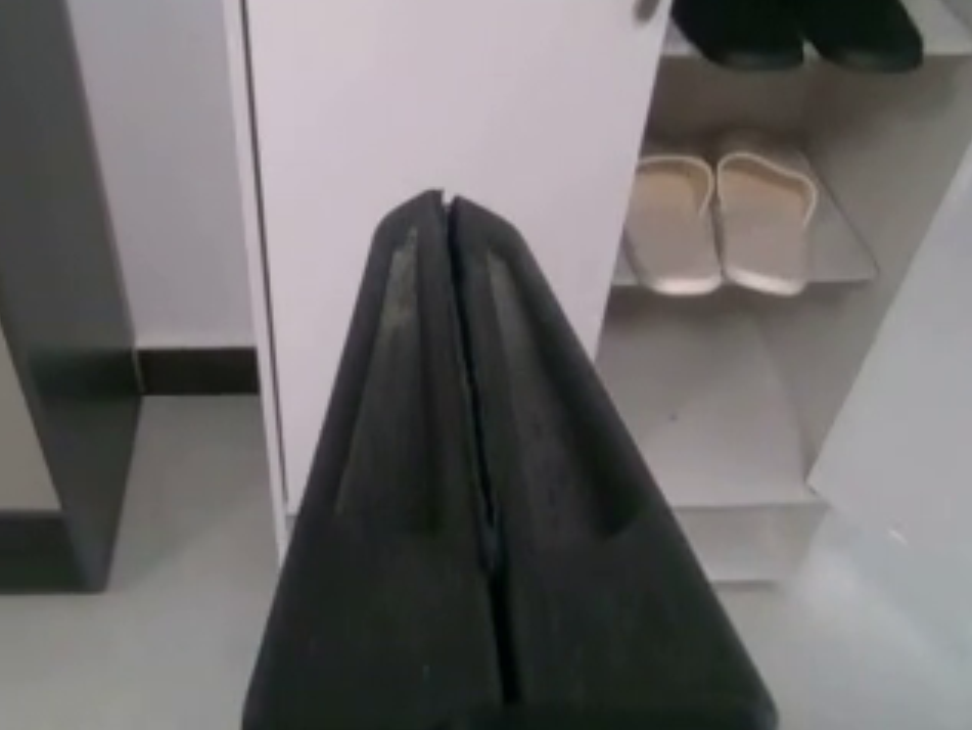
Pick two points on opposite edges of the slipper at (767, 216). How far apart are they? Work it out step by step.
Actual size ≈ 7.5 cm
Edge pixels: (719, 216), (811, 216)
Size in pixels = 811 - 719 = 92 px
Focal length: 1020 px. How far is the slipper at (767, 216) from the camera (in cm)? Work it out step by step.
Depth = focal length · actual size / size in pixels = 1020 · 7.5 / 92 = 83.2 cm
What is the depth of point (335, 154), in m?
0.633
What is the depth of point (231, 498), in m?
1.053
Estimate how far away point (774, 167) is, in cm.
84.5
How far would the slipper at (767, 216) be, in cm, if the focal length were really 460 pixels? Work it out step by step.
Depth = focal length · actual size / size in pixels = 460 · 7.5 / 92 = 37.5 cm
